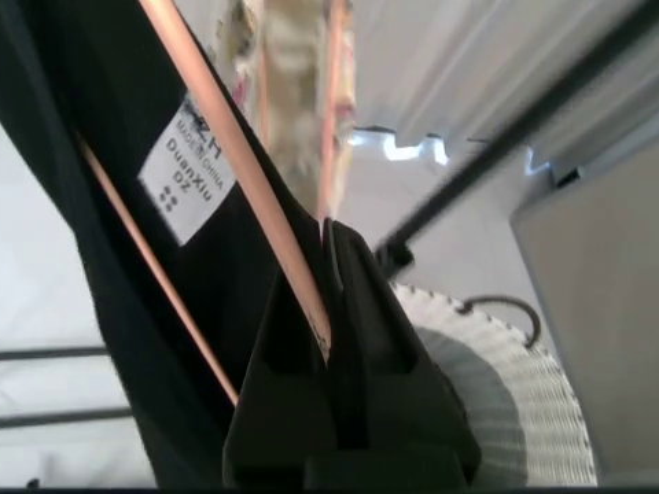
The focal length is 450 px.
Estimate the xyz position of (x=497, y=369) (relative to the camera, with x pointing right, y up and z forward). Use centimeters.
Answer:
(33.5, -24.9, 93.1)

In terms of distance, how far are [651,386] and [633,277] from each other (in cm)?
27.5

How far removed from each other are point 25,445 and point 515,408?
1.023 meters

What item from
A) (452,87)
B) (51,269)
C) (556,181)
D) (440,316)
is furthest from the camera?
(556,181)

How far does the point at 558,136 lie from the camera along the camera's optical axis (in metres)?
1.624

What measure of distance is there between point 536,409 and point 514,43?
0.897m

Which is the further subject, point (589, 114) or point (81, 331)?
point (589, 114)

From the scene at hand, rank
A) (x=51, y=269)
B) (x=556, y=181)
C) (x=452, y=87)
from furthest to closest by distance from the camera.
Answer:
(x=556, y=181), (x=452, y=87), (x=51, y=269)

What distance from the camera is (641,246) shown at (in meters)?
1.230

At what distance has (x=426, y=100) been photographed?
1.367m

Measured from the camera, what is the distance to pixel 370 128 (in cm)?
148.3

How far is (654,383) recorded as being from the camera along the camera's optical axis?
1.189m

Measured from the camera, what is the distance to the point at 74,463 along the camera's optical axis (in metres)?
0.896

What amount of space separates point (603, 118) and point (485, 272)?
2.062ft

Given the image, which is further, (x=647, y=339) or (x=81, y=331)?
(x=647, y=339)

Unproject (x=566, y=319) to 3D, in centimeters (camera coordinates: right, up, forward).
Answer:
(70.6, -21.7, 140.5)

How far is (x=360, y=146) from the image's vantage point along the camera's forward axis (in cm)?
148.2

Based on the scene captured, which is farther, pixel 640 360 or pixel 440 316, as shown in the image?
pixel 640 360

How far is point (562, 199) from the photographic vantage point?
1.449 metres

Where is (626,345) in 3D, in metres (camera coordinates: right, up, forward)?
(0.781, -0.261, 1.249)

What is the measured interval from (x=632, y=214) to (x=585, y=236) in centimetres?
13.9

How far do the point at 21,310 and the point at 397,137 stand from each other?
1.211 m

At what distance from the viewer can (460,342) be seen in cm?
93.1
